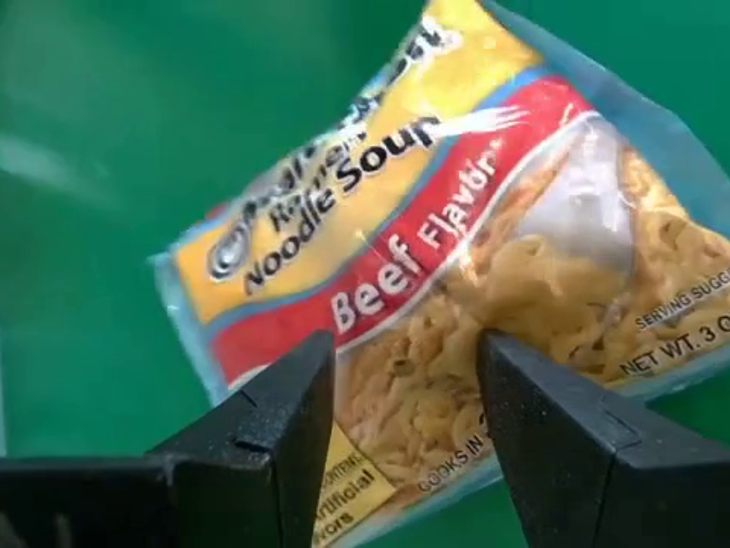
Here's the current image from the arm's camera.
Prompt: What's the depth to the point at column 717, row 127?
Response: Estimated at 5.0 inches.

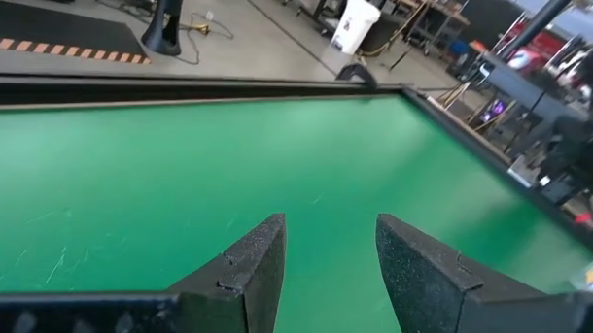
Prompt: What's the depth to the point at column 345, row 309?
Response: Estimated at 8.7 inches.

